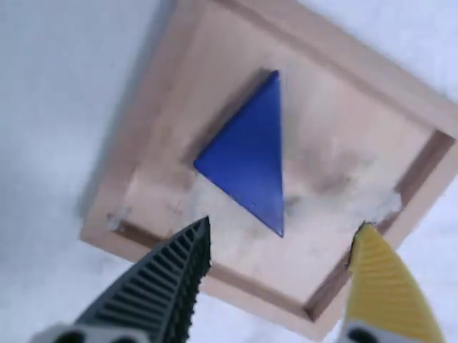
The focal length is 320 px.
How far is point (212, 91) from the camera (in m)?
0.128
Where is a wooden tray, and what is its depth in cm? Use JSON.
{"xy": [144, 214], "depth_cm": 14.5}
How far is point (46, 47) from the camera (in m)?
0.121
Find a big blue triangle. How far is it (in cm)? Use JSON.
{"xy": [246, 153], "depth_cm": 13.4}
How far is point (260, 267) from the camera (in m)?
0.155
